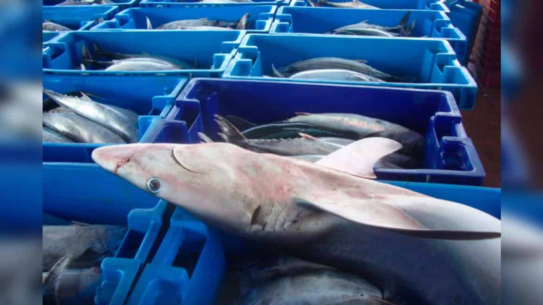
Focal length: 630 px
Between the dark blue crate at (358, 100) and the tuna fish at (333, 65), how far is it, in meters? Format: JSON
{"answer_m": 0.37}
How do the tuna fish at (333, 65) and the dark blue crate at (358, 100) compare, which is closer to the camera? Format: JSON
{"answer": "dark blue crate"}
